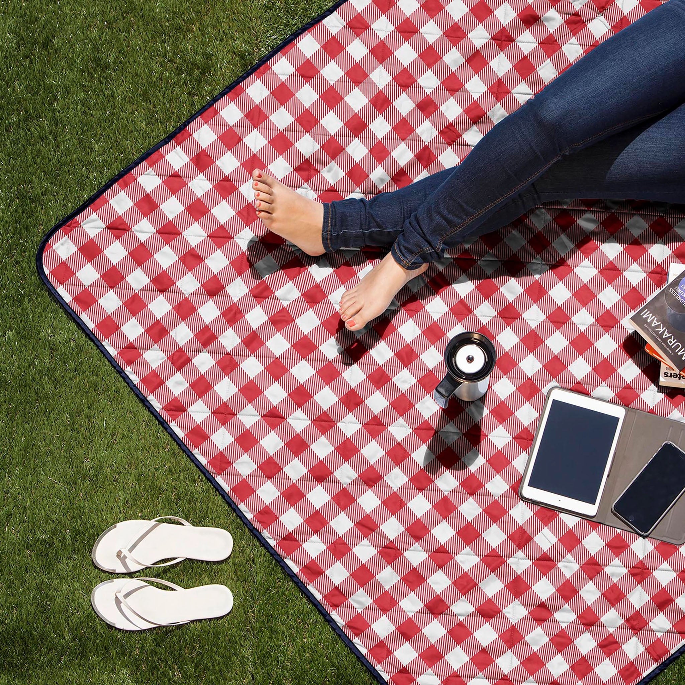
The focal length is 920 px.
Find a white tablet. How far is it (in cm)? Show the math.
Location: (572, 452)
Endpoints: (555, 507), (588, 397)
Span in the image = sqrt((588 - 555)^2 + (507 - 397)^2) = 115 px
Real span ≈ 20.0 cm
Depth = focal length * real span / span in the image = 920 * 20.0 / 115 = 160.0 cm
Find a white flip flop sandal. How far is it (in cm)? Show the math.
Location: (158, 545)
Endpoints: (93, 549), (231, 539)
Span in the image = sqrt((231 - 93)^2 + (549 - 539)^2) = 138 px
Real span ≈ 25.3 cm
Depth = focal length * real span / span in the image = 920 * 25.3 / 138 = 168.7 cm
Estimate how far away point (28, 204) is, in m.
1.69
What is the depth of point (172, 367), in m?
1.66
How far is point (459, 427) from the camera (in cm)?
164.1
